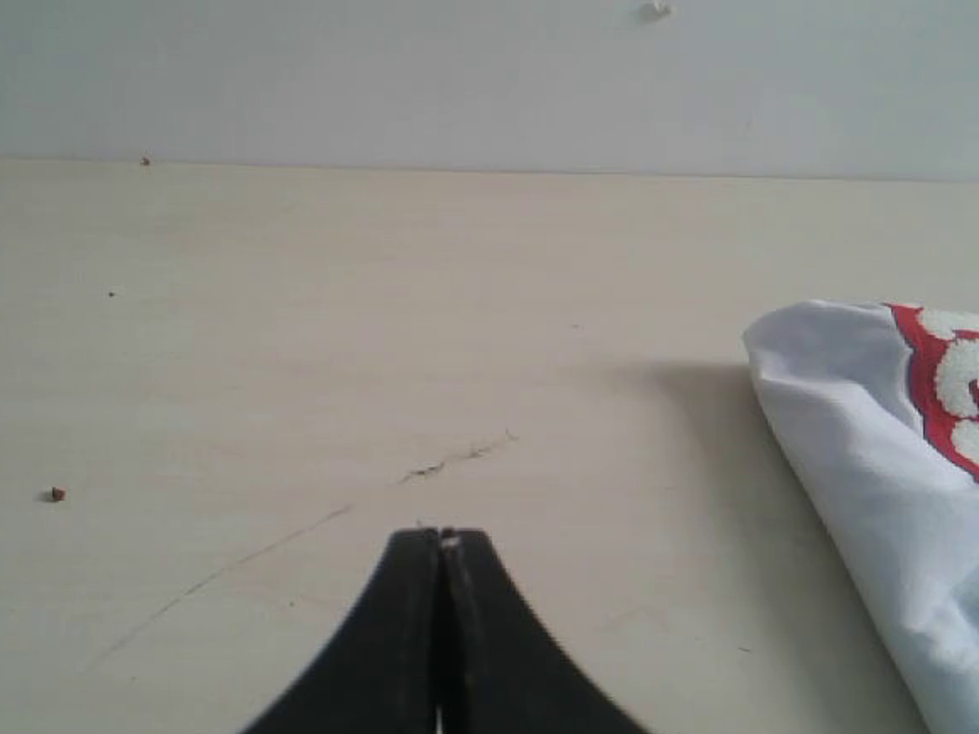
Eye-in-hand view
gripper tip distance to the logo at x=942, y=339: 0.364 m.
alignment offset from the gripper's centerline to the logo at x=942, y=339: Right by 0.236 m; down by 0.053 m.
